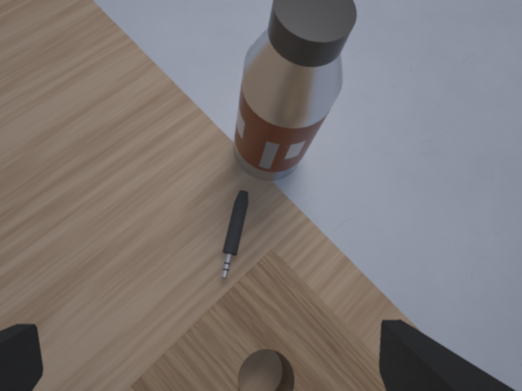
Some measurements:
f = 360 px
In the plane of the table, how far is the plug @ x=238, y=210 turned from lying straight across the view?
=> 79°.
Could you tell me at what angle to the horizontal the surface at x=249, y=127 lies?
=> 90°.
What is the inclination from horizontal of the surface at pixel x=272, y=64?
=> 68°.
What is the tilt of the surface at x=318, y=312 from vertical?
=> 90°.
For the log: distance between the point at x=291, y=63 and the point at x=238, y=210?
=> 97 mm.
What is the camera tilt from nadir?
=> 20°.
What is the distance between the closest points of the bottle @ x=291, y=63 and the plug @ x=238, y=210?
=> 12 mm.
